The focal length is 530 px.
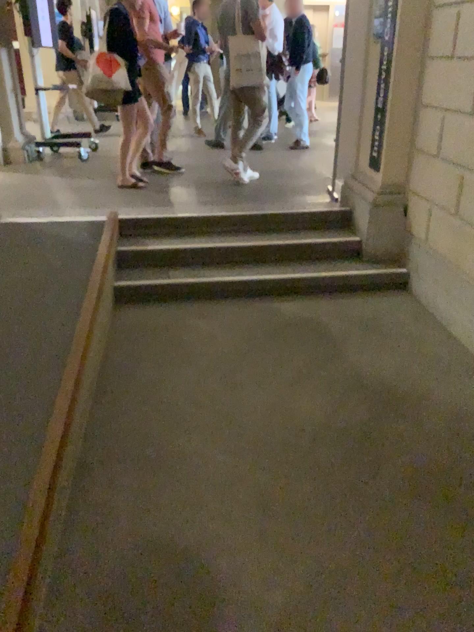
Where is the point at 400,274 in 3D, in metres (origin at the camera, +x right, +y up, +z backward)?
(1.17, 0.25, -3.79)

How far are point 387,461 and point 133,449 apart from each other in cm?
106

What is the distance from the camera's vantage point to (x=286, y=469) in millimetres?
2133

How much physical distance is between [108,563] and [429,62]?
10.6ft

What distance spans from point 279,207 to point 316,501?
2.76m

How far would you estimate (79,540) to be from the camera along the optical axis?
1814 millimetres

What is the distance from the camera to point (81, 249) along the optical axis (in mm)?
3525

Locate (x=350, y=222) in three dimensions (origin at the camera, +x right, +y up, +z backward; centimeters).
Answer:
(88, 67, -408)

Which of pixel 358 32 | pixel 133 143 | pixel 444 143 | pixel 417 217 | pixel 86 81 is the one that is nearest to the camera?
pixel 444 143

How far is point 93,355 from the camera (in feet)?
8.84

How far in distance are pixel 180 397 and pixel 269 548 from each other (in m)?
0.96

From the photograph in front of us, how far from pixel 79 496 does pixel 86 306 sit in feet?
3.55

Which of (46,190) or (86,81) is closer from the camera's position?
(86,81)

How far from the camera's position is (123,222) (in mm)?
3953

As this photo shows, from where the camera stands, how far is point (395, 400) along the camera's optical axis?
8.37 ft

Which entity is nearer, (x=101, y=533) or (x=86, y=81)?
(x=101, y=533)

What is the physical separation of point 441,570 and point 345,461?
547 mm

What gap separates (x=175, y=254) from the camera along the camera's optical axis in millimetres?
3838

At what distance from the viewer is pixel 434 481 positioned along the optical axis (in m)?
2.07

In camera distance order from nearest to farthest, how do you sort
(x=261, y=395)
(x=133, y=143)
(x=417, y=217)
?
(x=261, y=395), (x=417, y=217), (x=133, y=143)

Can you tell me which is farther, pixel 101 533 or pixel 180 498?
pixel 180 498

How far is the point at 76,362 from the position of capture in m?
2.39

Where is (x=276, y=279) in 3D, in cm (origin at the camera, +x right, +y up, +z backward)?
(28, 21, -362)
